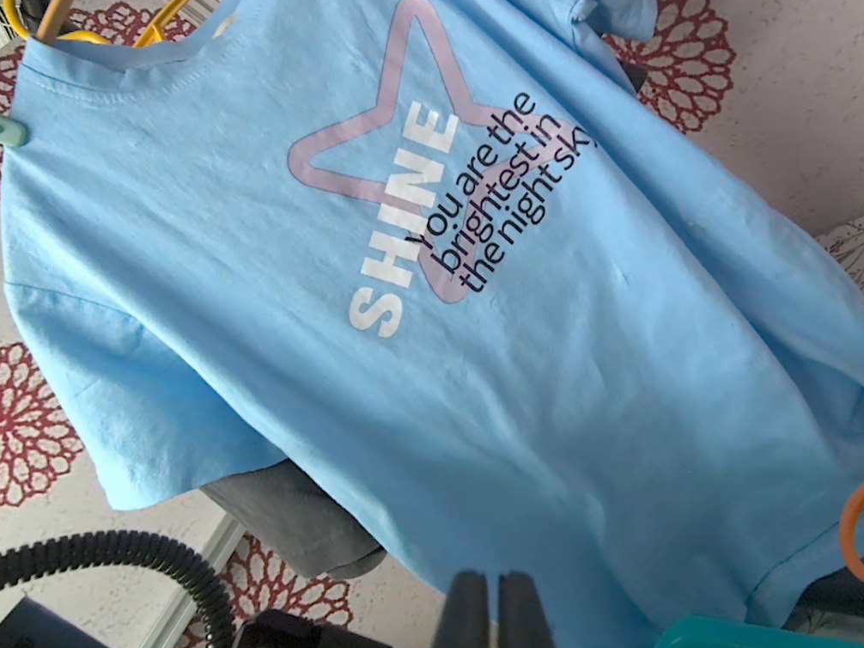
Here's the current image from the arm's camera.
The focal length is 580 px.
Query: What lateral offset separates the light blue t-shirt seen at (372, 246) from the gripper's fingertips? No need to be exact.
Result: 0.08 metres left
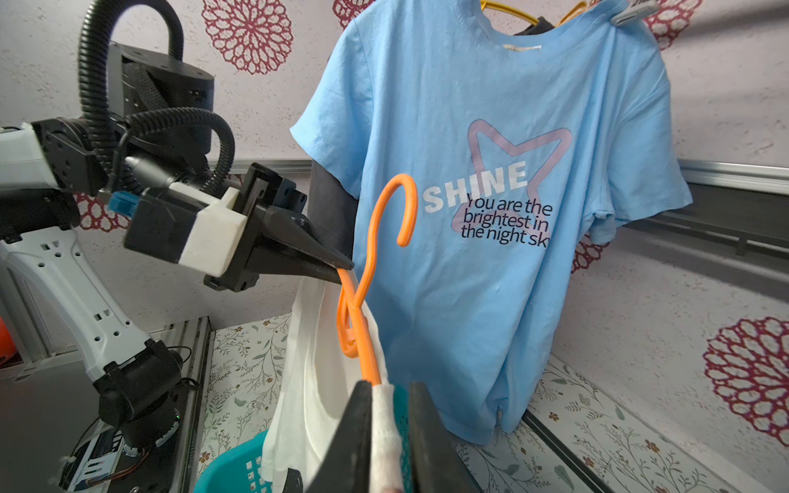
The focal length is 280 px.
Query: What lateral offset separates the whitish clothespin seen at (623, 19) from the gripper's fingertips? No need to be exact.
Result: 0.25 metres right
